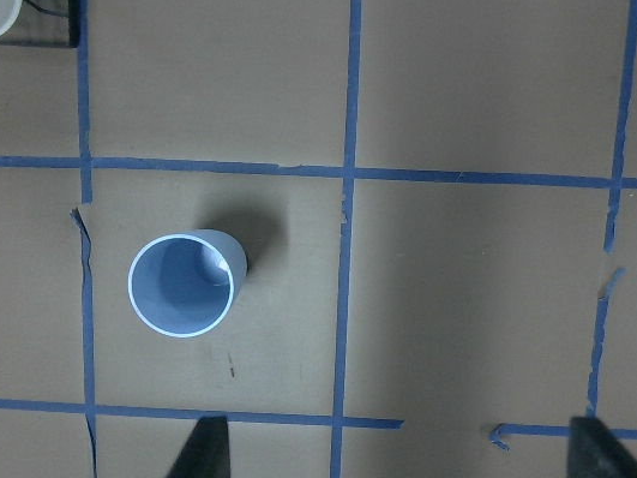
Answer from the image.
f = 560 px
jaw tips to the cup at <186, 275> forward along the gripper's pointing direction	35 centimeters.
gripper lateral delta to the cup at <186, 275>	16 centimeters left.
